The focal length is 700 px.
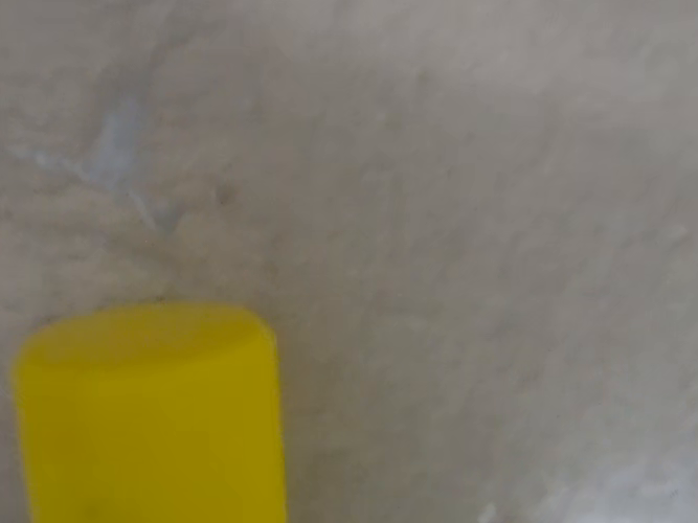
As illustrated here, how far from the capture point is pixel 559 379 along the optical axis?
0.246ft

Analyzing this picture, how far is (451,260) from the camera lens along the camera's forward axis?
0.07 meters

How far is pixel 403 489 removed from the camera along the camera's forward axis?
0.252 ft

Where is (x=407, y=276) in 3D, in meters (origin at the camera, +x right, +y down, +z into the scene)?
(0.005, 0.002, 0.073)

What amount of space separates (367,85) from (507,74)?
0.48 inches

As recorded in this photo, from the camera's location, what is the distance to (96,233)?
0.241 feet

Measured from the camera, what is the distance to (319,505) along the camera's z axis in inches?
3.05

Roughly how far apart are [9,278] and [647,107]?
0.07 meters

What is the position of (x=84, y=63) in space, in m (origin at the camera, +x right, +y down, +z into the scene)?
(-0.027, -0.019, 0.071)

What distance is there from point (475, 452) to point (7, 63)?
0.203 ft

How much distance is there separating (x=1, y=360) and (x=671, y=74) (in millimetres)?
72

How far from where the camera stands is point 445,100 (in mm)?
71

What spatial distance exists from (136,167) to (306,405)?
30 mm

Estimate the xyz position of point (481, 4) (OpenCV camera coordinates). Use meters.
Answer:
(0.011, -0.021, 0.070)

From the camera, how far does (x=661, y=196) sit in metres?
0.07

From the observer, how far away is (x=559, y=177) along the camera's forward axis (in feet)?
0.24

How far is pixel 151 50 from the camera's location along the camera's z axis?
70 mm
